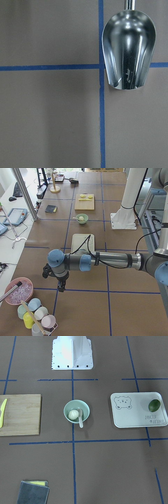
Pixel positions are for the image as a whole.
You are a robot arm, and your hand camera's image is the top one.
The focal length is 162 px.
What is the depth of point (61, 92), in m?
0.34
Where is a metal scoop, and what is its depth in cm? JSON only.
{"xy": [129, 49], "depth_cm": 30.4}
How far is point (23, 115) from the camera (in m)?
0.35
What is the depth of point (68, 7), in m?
0.34
